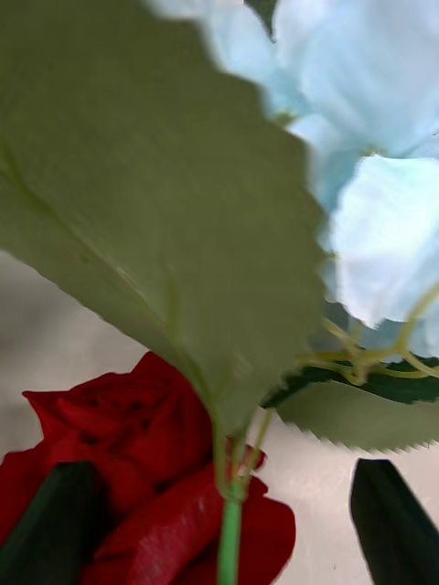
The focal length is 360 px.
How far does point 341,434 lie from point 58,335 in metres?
0.124

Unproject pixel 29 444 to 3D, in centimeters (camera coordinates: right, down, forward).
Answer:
(-7.6, 6.2, 14.7)

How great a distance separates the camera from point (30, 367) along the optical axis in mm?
148

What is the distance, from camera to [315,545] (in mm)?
146

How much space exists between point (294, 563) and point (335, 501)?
0.030 m

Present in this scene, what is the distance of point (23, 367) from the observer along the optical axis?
14.8 centimetres

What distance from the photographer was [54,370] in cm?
14.8

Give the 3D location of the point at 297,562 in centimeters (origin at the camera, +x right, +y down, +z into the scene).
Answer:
(3.4, 11.1, 14.6)

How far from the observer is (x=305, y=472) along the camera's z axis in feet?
0.483

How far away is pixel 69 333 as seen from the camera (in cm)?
14.9

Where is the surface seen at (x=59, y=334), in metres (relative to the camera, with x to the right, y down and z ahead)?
(-0.064, 0.017, 0.149)

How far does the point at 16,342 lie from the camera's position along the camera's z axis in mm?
149

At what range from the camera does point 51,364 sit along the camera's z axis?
0.487 ft

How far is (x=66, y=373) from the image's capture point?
148mm
